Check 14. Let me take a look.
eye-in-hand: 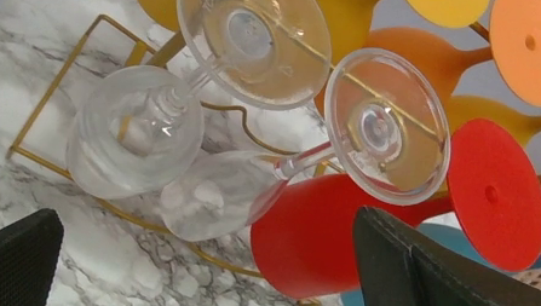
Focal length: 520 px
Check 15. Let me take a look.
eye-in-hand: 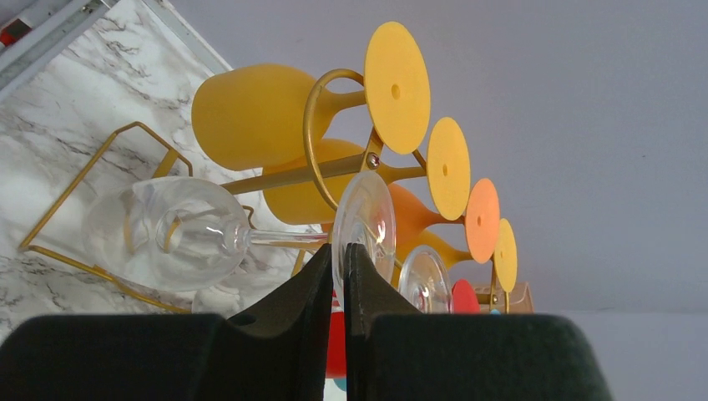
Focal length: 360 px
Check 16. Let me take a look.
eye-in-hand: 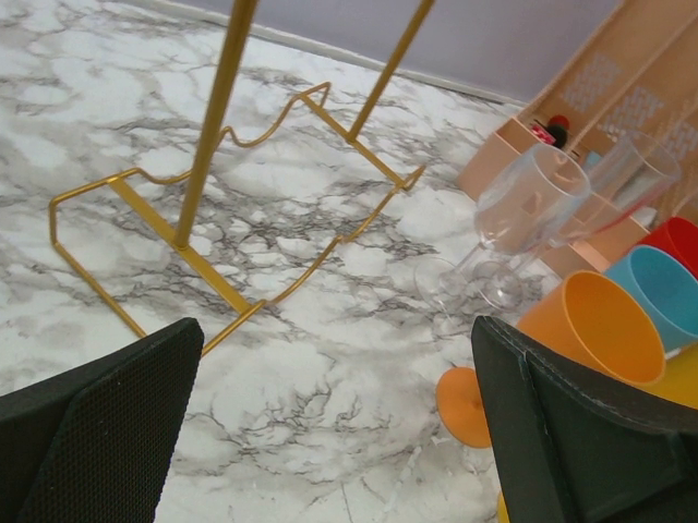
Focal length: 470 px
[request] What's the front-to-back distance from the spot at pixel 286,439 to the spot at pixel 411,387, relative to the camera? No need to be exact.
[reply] 67 mm
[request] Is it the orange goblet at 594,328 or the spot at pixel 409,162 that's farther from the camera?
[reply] The spot at pixel 409,162
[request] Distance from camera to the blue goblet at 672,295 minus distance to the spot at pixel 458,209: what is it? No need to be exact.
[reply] -196 mm
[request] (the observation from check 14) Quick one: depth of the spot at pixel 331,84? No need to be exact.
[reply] 215 mm
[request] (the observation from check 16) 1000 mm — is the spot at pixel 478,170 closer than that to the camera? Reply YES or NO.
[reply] YES
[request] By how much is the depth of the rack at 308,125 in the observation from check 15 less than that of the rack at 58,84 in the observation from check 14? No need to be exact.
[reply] 326 mm
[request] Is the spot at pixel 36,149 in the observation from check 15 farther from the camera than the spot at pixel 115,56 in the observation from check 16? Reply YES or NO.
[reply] NO
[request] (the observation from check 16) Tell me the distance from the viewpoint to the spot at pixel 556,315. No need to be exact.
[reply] 299 mm
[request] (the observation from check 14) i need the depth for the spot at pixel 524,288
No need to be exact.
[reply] 91 mm
